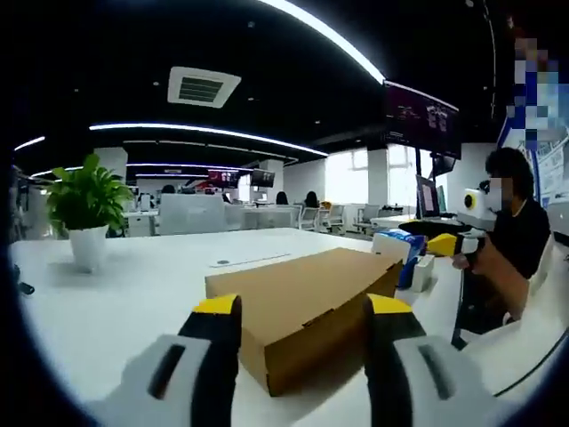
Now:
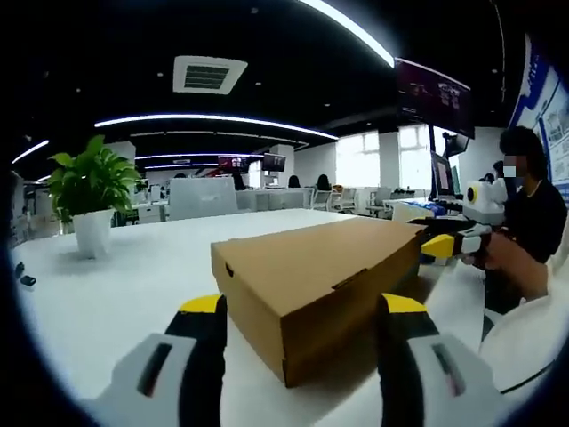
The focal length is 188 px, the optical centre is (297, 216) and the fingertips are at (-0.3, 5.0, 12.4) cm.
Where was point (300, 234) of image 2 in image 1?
[287, 266]
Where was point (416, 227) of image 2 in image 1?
[389, 261]
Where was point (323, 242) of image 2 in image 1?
[307, 274]
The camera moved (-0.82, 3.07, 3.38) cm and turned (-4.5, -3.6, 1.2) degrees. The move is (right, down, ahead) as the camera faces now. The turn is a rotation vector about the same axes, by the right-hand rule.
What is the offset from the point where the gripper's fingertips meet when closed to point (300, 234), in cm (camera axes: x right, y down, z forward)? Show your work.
Match in image 1: (287, 266)
Lens distortion: too large to triangulate
Depth ≈ 23.3 cm
Right of the camera = (x − centre x) × depth ÷ focal length = (300 − 297) × 23.3 ÷ 188 = 0.4 cm
Down from the camera = (y − centre y) × depth ÷ focal length = (234 − 216) × 23.3 ÷ 188 = 2.2 cm
From the fingertips = (right, down, depth) − fingertips = (0.4, 2.2, 23.3) − (-0.3, 5.0, 12.4) = (0.7, -2.8, 10.9) cm
If I closed now, would that point be between the fingertips? no
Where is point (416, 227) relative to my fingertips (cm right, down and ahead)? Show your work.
Match in image 1: (389, 261)
Lens distortion: too large to triangulate
Depth ≈ 25.7 cm
Right of the camera ≈ 19.0 cm
Down from the camera ≈ 1.8 cm
From the fingertips = (right, down, depth) − fingertips = (19.0, 1.8, 25.7) − (-0.3, 5.0, 12.4) = (19.3, -3.2, 13.3) cm
If I closed now, would that point be between the fingertips? no
